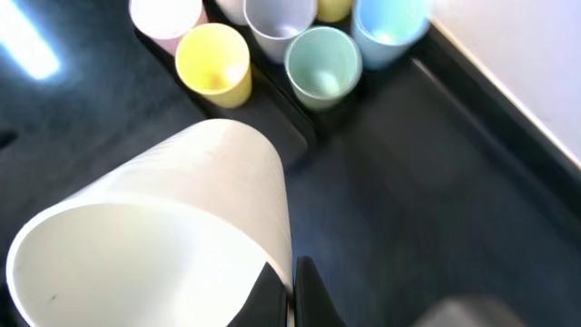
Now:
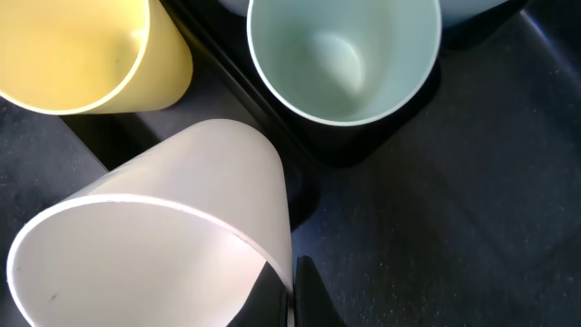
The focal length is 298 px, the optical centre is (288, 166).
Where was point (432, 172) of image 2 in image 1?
[375, 142]
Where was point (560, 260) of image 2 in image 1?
[451, 192]
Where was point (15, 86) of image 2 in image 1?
[189, 85]
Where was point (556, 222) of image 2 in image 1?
[446, 170]
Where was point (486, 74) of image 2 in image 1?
[401, 92]
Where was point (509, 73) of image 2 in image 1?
[413, 91]
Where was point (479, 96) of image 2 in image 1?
[398, 103]
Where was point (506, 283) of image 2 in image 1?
[421, 206]
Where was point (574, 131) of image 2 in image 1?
[449, 121]
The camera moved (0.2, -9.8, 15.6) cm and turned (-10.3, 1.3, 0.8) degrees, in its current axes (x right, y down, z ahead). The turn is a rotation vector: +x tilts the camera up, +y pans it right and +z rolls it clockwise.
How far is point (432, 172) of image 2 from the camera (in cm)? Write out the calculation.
Match in image 1: (375, 142)
Lens distortion: small
Corrected for the turn = (375, 142) rotated by (10.3, -1.3, -0.8) degrees = (370, 86)
Disparity in y = 86 - 172 = -86 px
Pixels from centre = 86 - 166 = -80 px
Depth = (focal length * move down - pixels from centre * move ahead) / disparity = (298 * (-9.8) - (-80) * 15.6) / (-86) = (-2920.4 - (-1248)) / (-86) = -1672.4 / (-86) = 19.4 cm
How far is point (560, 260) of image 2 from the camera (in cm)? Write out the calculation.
Match in image 1: (451, 192)
Lens distortion: small
Corrected for the turn = (451, 192) rotated by (10.3, -1.3, -0.8) degrees = (442, 136)
Disparity in y = 136 - 260 = -124 px
Pixels from centre = 136 - 166 = -30 px
Depth = (focal length * move down - pixels from centre * move ahead) / disparity = (298 * (-9.8) - (-30) * 15.6) / (-124) = (-2920.4 - (-468)) / (-124) = -2452.4 / (-124) = 19.8 cm
